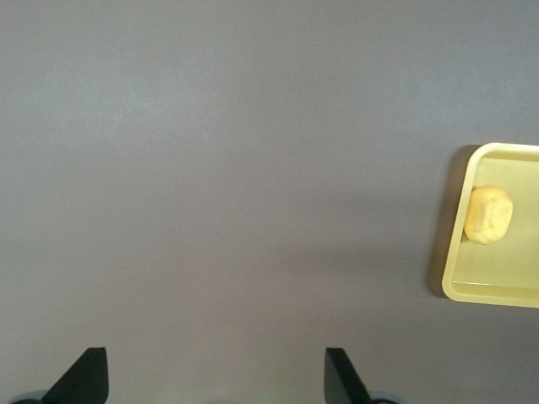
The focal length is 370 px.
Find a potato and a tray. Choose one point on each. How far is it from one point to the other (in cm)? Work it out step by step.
Potato: at (488, 214), depth ≈ 57.0 cm
Tray: at (494, 290), depth ≈ 62.8 cm
Gap in the image plane ≈ 13.6 cm
Depth gap = 62.8 - 57.0 = 5.8 cm
Distance = √(gap in the image plane² + depth gap²) = √(13.6² + 5.8²) = 14.8 cm
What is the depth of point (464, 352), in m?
0.655
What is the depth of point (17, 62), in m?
0.585
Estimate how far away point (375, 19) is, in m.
0.547
